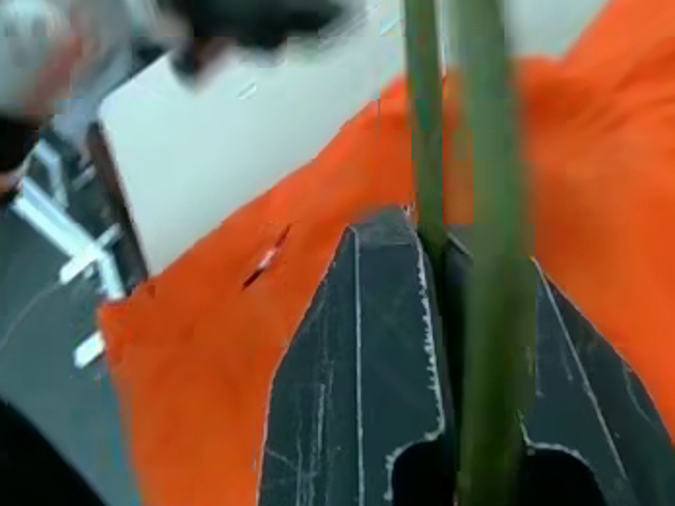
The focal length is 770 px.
In this photo, of the surface at (610, 18) and the surface at (416, 258), the more distant one is the surface at (610, 18).
The distance of the surface at (646, 128) from the surface at (185, 282) is about 8.7 inches.
In terms of distance to the camera, between the surface at (16, 26) and the surface at (495, 423) the larger belongs to the surface at (16, 26).
The surface at (117, 103) has a depth from the camera of 25.6 inches.
